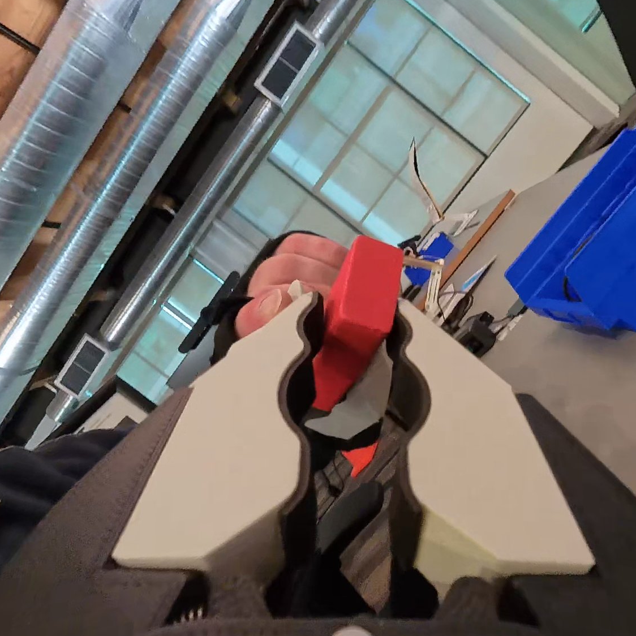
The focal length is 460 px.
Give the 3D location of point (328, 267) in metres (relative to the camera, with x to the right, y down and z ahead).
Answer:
(0.007, -0.026, 0.255)

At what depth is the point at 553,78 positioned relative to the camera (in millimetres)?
4691

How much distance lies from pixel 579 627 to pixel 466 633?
1.6cm

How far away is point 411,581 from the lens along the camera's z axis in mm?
439

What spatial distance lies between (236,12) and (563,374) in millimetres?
3529

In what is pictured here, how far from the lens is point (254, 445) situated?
0.081 meters

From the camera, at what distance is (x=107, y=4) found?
2.573 m

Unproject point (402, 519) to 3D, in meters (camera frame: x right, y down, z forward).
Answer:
(0.014, 0.033, 0.071)

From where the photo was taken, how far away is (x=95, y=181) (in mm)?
3430

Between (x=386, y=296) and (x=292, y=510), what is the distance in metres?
0.069

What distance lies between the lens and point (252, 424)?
0.280ft

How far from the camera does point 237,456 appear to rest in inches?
3.10

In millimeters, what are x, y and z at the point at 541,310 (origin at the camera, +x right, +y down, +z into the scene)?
(292, -7, 570)

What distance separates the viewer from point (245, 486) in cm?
7.3

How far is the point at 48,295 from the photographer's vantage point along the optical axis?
11.838 ft
